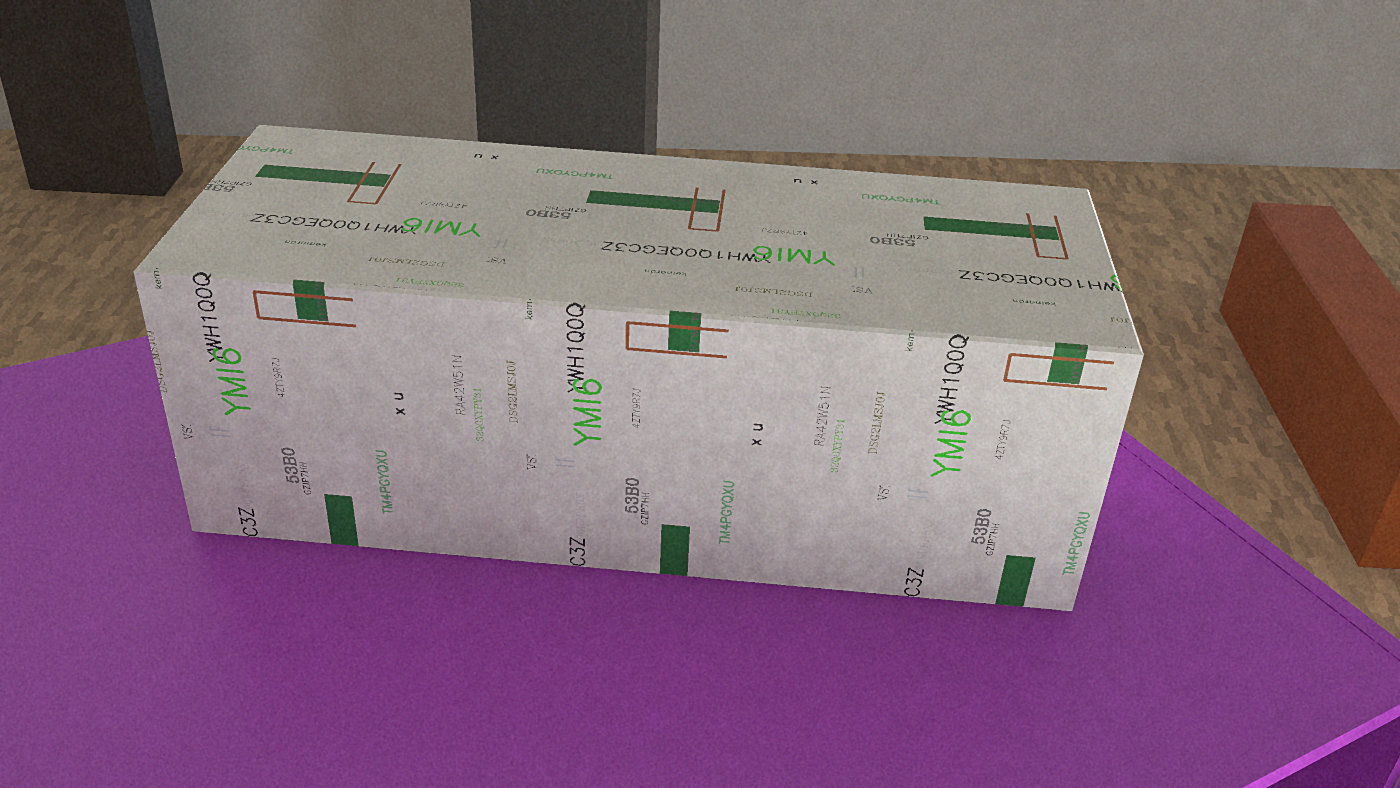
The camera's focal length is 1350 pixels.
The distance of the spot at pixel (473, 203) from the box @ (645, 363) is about 6 centimeters.
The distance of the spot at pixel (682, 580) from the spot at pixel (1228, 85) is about 290 centimeters.
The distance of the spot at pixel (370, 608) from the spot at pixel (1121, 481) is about 19 centimeters.
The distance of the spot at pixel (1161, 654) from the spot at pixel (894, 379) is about 9 centimeters.
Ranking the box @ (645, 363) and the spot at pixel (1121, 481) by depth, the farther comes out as the spot at pixel (1121, 481).
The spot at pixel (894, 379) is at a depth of 28 centimeters.
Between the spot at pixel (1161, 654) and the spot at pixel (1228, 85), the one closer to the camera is the spot at pixel (1161, 654).
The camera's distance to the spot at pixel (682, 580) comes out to 32 centimeters.
